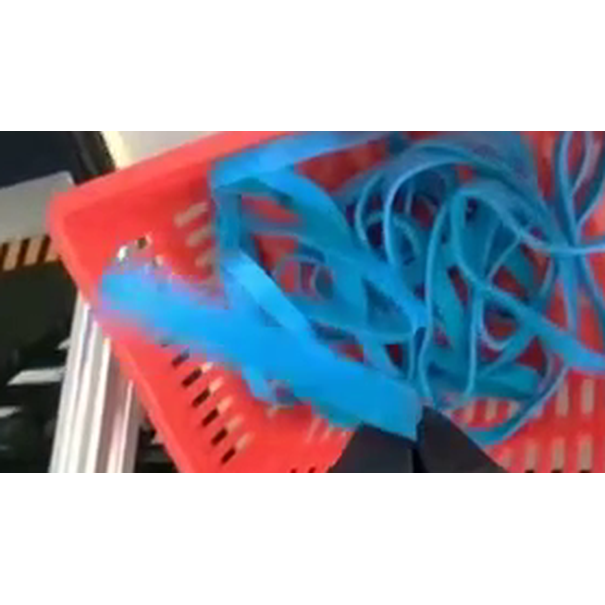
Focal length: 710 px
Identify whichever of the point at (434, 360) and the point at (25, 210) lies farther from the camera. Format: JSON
{"result": "point at (25, 210)"}
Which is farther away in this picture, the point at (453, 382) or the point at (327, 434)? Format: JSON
{"result": "point at (327, 434)"}
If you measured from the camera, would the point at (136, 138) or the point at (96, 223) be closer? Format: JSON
{"result": "point at (96, 223)"}
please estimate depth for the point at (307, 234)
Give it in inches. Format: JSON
{"result_in": 7.5}
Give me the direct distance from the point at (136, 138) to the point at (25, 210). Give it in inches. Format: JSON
{"result_in": 49.9}
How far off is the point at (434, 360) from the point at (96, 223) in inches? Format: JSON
{"result_in": 3.8}
